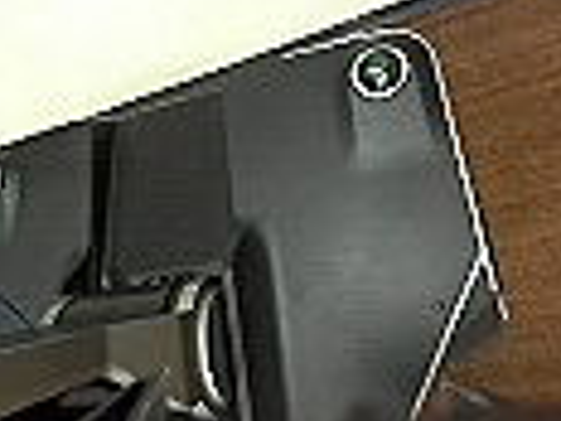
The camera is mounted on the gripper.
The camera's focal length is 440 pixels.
Prompt: How far away does the spot at pixel 26,379 sit from the point where this was shot?
Response: 0.23 m

Prompt: whats closer to the camera the spot at pixel 2,370 or the spot at pixel 16,258
Response: The spot at pixel 2,370

Prompt: Could you estimate how far the spot at pixel 191,341 is from the camera?
Response: 0.36 m

Prompt: From this vantage point, how far off is the spot at pixel 99,166?
Response: 0.55 m

Prompt: Which of these two is further from the camera: the spot at pixel 162,355, the spot at pixel 302,108?
Response: The spot at pixel 302,108

